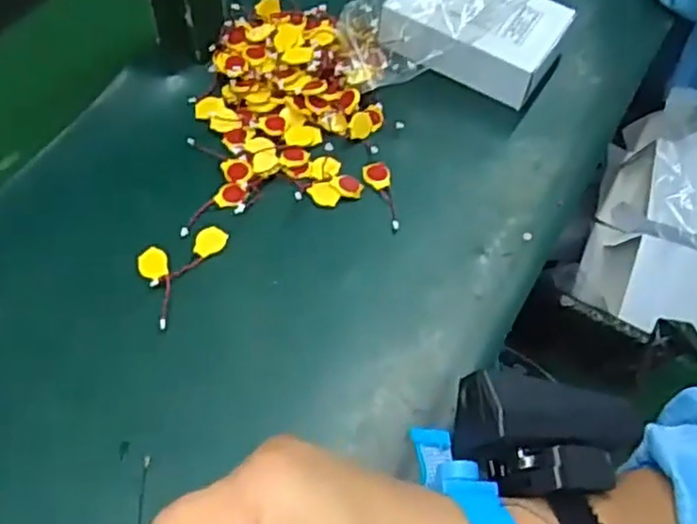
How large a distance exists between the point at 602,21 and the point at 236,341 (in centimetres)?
45.9

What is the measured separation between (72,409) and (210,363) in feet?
0.284

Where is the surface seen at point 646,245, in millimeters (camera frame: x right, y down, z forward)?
(284, -16, 680)

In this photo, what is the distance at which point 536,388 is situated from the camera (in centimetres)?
27.5

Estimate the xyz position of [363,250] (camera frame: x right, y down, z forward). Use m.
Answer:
(0.010, -0.008, 0.504)

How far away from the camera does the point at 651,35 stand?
2.172 feet

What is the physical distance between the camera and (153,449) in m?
0.427

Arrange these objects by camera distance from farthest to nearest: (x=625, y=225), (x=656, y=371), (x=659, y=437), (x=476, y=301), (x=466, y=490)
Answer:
(x=625, y=225) > (x=656, y=371) > (x=476, y=301) > (x=659, y=437) > (x=466, y=490)

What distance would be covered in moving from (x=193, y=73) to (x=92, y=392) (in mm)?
276

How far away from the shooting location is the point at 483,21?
55.6 centimetres

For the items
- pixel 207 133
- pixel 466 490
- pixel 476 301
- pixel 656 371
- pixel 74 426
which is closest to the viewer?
pixel 466 490

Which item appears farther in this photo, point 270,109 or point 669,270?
point 669,270

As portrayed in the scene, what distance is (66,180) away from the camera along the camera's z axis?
50.8cm

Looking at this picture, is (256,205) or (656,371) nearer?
(256,205)

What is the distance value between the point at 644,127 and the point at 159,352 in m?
0.592

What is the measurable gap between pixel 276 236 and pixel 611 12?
1.343 feet

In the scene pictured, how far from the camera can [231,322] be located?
473 millimetres

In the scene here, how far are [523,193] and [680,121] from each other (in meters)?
0.303

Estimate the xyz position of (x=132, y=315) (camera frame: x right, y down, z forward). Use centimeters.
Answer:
(-14.0, 3.4, 46.1)

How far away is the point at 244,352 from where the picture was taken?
46.4 cm

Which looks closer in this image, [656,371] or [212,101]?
[212,101]

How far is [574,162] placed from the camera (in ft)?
1.783

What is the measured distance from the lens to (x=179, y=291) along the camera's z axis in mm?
478
